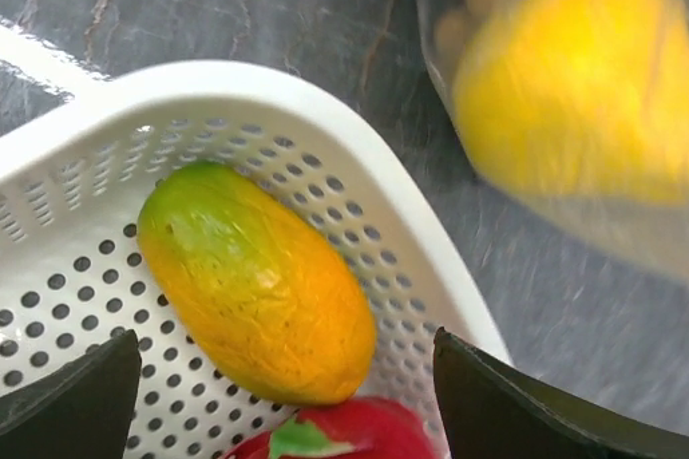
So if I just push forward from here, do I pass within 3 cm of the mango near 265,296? yes
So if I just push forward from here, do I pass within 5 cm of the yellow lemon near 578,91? no
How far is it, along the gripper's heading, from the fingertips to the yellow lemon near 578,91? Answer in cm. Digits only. 5.7
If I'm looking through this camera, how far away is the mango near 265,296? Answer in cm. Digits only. 17.8
